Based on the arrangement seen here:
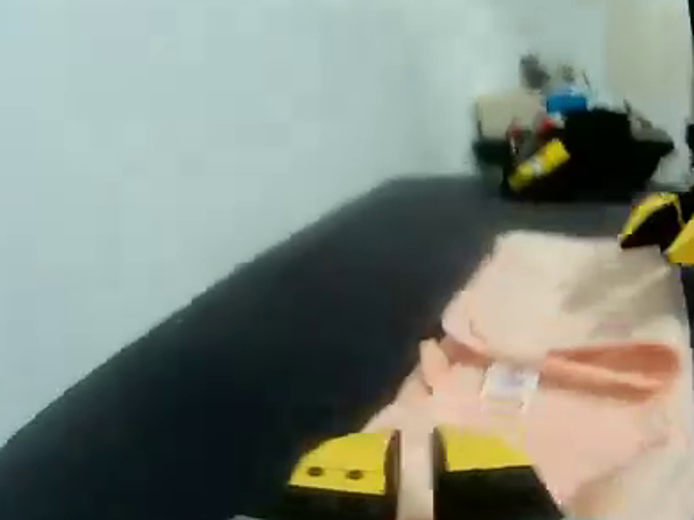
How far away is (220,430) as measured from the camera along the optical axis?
0.761ft

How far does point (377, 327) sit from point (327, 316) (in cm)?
5.5

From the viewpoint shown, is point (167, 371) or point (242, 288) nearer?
point (167, 371)

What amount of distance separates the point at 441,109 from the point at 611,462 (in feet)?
3.28

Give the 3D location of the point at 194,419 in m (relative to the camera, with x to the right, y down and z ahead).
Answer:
(-0.117, 0.115, 0.246)

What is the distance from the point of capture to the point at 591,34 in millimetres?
1548

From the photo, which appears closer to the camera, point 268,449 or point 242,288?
point 268,449

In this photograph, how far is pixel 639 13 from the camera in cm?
132.7

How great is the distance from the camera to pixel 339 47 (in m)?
0.61

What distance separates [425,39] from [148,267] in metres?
0.85

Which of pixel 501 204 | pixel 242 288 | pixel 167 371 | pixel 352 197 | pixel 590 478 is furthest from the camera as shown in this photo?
pixel 352 197

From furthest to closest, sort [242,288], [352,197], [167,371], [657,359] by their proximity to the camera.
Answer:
[352,197], [242,288], [167,371], [657,359]

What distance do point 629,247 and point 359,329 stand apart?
8.43 inches

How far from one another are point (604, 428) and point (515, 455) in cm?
12.1

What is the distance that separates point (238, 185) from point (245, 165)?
0.097 feet

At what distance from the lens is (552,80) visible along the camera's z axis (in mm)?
1779

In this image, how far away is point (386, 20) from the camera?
2.313 feet

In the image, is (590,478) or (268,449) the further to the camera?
(268,449)

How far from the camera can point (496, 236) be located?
0.41 meters

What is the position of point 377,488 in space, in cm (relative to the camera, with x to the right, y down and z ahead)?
(0.5, 5.3, 7.6)

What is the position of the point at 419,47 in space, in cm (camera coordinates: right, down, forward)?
(16.4, -54.2, 83.8)

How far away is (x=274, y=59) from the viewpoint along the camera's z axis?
0.50 metres

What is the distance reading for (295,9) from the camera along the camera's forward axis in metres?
0.51
